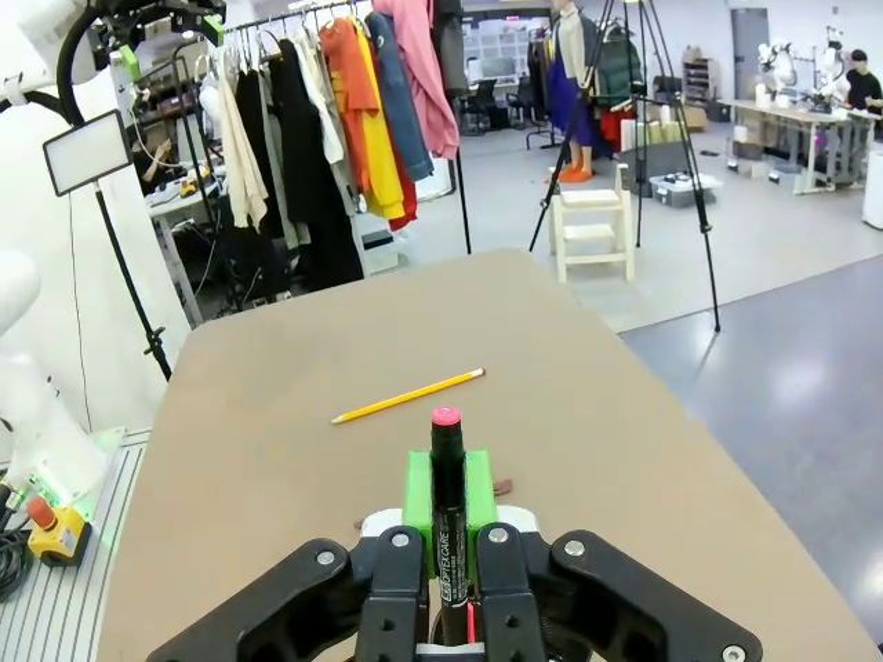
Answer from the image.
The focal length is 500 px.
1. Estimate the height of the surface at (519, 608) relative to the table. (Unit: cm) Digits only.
25.3
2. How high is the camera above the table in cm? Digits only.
34.1
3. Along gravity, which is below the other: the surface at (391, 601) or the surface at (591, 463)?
surface at (591, 463)
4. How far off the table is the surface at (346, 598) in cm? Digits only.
24.5
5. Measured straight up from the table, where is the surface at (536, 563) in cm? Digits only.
24.5
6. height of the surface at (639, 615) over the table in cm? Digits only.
25.0
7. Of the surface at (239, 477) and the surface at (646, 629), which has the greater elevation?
surface at (646, 629)
